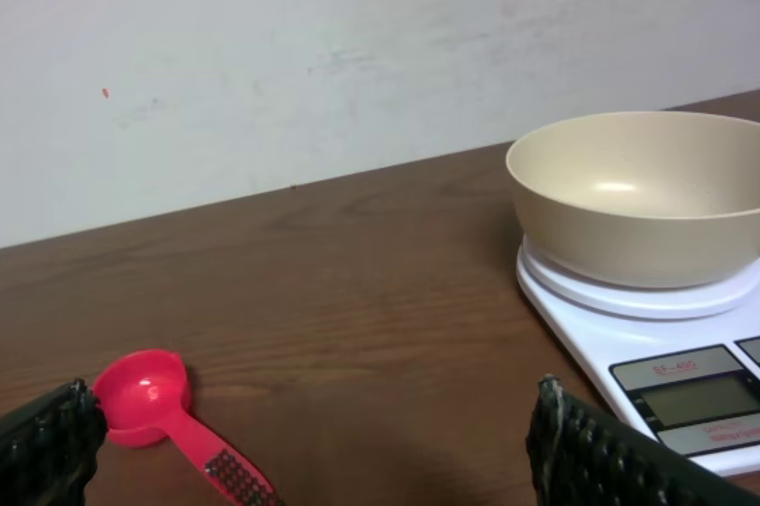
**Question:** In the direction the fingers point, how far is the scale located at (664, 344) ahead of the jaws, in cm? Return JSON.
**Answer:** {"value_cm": 14.1}

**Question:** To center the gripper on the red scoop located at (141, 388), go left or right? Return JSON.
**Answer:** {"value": "left"}

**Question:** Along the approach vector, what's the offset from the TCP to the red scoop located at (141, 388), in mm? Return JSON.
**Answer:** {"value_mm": 176}

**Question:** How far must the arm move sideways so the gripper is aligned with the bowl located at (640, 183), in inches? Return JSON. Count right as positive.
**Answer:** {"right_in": 9.9}

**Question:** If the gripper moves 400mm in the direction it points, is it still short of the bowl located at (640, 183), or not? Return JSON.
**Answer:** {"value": false}

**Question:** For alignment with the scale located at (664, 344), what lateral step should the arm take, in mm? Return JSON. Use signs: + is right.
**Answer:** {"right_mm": 199}

